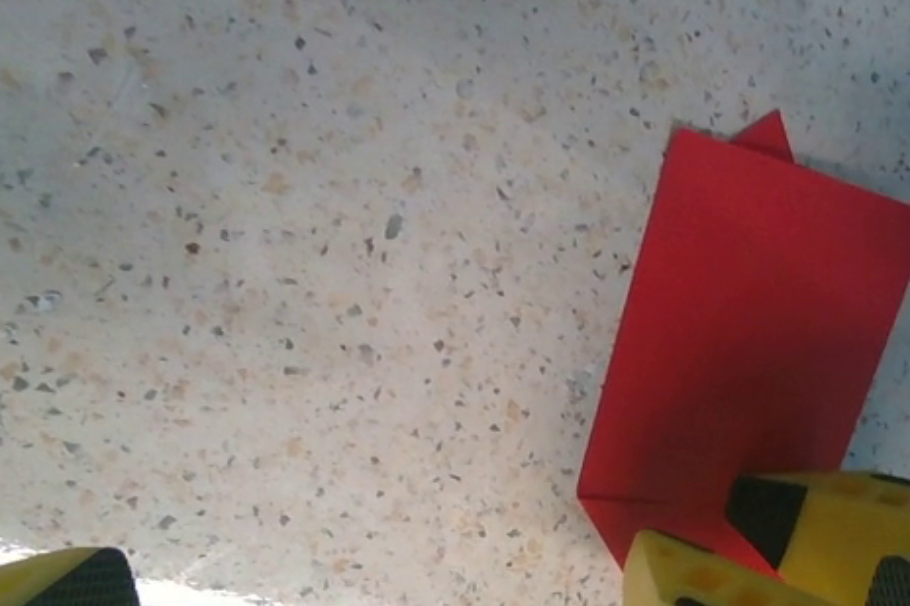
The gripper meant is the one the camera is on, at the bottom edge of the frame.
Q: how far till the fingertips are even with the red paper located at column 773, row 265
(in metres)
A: 0.130 m more.
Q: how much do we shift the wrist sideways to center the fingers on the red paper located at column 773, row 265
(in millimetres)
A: Just about 76 mm right.
